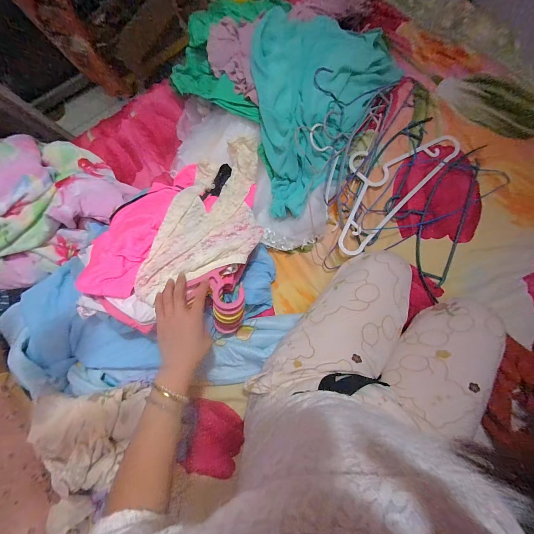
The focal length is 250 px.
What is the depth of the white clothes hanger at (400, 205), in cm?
60.7
